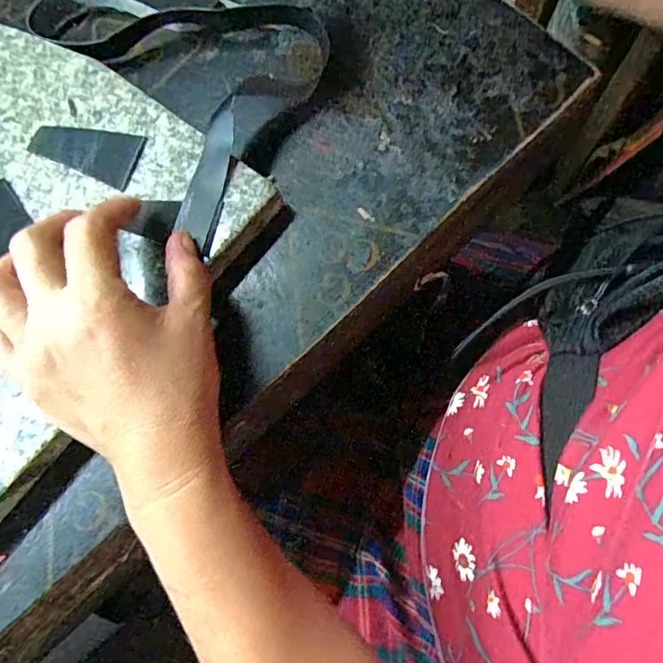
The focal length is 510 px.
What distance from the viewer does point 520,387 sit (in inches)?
12.07

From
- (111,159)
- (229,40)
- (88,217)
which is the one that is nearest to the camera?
(88,217)

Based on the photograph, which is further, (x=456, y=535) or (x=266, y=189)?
(x=456, y=535)

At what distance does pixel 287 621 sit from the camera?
0.218 metres

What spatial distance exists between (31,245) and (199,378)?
0.311 ft

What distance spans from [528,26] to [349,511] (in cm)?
37.1

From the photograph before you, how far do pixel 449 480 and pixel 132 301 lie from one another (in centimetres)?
21.3

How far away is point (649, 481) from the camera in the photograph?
0.641 ft

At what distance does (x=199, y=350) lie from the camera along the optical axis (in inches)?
9.03

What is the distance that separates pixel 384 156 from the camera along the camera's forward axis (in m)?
0.291

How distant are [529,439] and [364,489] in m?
0.189

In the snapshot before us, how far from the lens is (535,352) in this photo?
0.324m

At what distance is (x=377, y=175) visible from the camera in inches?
11.33

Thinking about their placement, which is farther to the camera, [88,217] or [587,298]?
[587,298]

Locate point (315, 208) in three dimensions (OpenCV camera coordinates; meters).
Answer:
(-0.009, -0.069, 0.287)

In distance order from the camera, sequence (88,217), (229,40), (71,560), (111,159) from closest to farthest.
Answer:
1. (88,217)
2. (71,560)
3. (111,159)
4. (229,40)

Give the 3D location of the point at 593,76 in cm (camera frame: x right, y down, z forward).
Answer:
(15.1, -14.7, 29.3)

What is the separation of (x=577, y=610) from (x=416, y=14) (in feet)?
1.088

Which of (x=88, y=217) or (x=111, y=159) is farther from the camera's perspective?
(x=111, y=159)

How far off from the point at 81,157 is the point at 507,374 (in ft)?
0.930

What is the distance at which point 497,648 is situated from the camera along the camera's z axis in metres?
0.272

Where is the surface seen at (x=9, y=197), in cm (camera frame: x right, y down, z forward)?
(-18.1, -7.6, 28.6)

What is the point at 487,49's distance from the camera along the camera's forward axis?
30.1 cm
